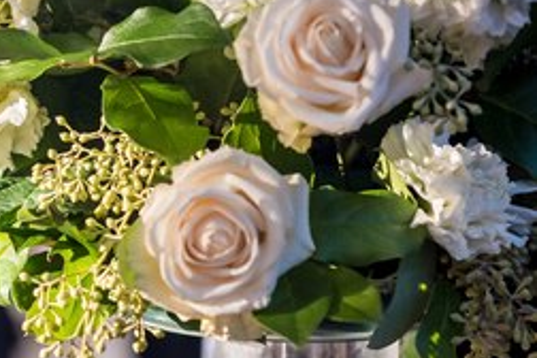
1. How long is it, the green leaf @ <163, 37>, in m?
~0.06 meters
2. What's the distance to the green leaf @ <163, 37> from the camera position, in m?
~1.50 meters
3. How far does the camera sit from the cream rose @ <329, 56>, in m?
~1.46 meters
